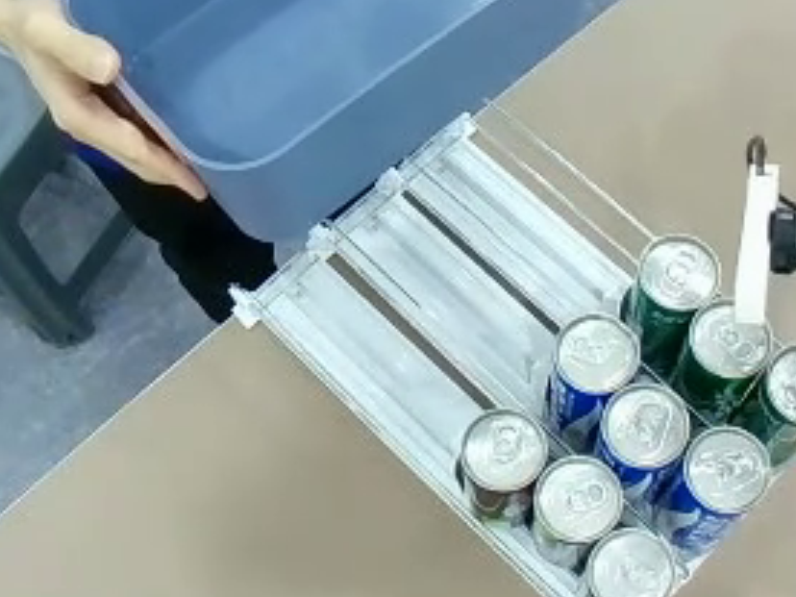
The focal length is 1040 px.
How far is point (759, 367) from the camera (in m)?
0.606
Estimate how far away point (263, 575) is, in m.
0.713
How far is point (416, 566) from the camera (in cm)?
70.9
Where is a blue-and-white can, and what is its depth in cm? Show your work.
Pixel: (725, 477)
Endpoints: (680, 468), (743, 514)
Apparent size = √((743 - 680)² + (514 - 468)²) = 78 px
Real size ≈ 4.6 cm
Distance from the camera = focal length × real size / apparent size = 1040 × 4.6 / 78 = 61.3 cm
